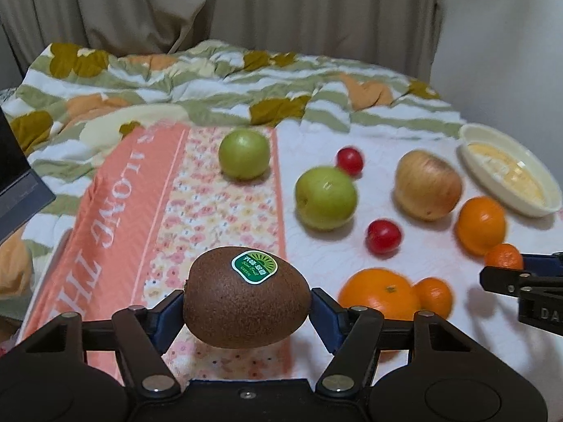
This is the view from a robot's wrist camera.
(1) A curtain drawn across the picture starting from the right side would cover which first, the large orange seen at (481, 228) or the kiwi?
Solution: The large orange.
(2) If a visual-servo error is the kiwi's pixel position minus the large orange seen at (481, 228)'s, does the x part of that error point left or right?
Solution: Left.
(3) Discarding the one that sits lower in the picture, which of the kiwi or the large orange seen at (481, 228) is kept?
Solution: The large orange.
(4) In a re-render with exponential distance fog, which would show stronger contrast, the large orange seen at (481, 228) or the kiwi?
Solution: The kiwi.
